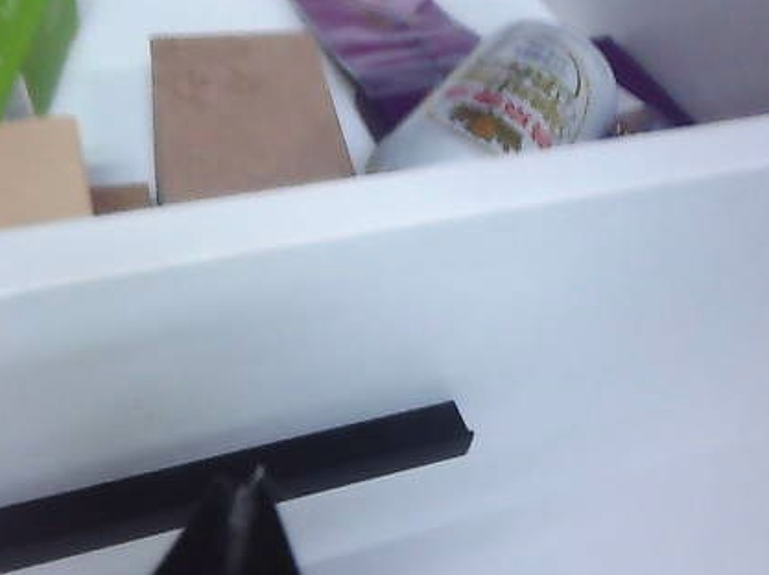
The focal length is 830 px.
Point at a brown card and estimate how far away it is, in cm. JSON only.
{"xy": [246, 122], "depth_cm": 37.2}
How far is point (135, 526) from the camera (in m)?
0.202
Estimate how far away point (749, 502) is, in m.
0.309
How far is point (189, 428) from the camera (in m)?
0.208
